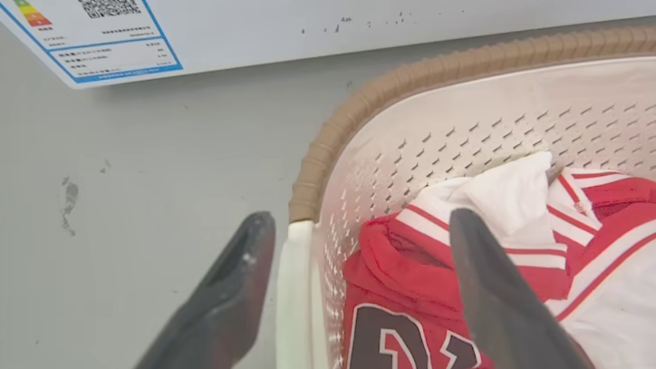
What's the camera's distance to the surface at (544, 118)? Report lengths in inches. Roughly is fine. 10 in.
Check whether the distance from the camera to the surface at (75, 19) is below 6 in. No.
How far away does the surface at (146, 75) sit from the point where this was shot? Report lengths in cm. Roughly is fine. 35 cm.
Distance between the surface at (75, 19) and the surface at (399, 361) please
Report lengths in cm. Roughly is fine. 28 cm.
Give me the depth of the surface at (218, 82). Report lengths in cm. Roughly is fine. 38 cm.
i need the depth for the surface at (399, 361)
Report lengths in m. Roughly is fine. 0.25 m.
